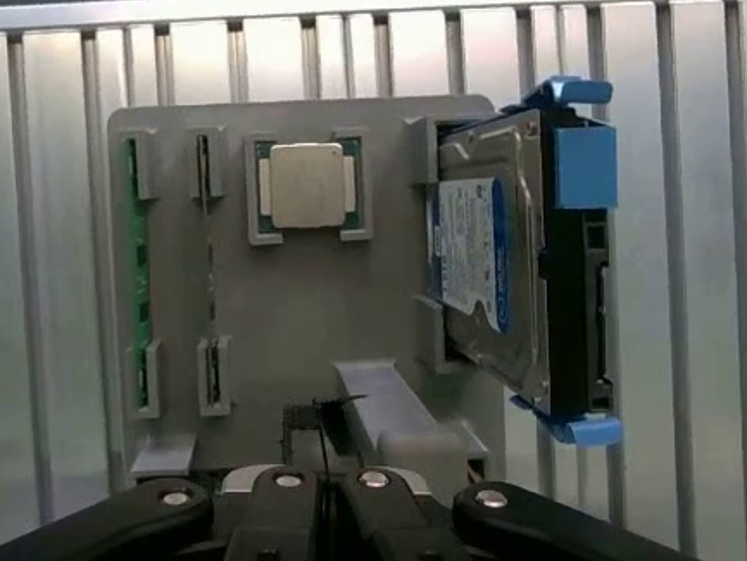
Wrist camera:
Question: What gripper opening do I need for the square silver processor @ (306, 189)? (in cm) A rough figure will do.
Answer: I'd put it at 4 cm.

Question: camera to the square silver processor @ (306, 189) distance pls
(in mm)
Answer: Roughly 351 mm.

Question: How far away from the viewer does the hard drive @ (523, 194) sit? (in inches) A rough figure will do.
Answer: About 9 in.

